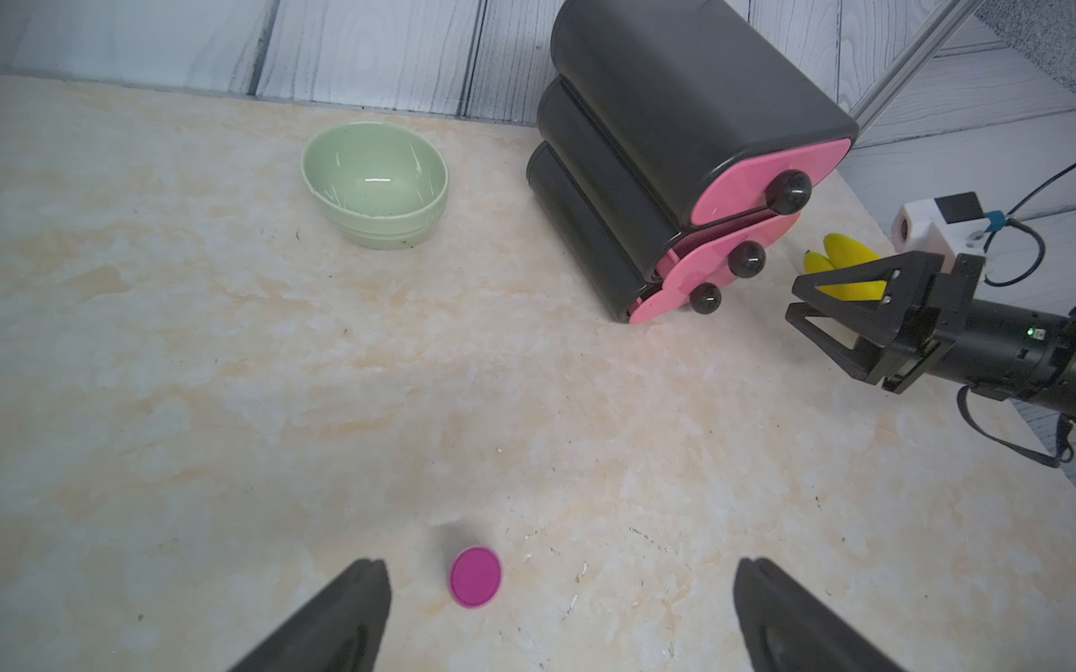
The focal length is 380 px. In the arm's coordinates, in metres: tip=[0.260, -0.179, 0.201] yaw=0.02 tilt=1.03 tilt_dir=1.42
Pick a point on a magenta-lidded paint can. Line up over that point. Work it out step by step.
Magenta-lidded paint can: pixel (476, 576)
Where the gripper would land: (479, 581)
Error right in the picture ~ -0.001 m
Error up in the picture ~ 0.002 m
Picture right, in the arm's axes = (cos(yaw), sin(yaw)) = (cos(0.02), sin(0.02)) = (1.000, 0.020)
Picture up, in the arm's axes = (-sin(yaw), cos(yaw)) = (-0.020, 1.000)
Move = error right * picture right + error up * picture up = -0.001 * (1.000, 0.020) + 0.002 * (-0.020, 1.000) = (-0.001, 0.002) m
Target = tip + move = (0.260, -0.179) + (-0.001, 0.002) = (0.259, -0.177) m
Distance to move = sqrt((-0.001)**2 + 0.002**2) = 0.002 m
Already lined up (within 0.02 m)? 0.002 < 0.02, so yes
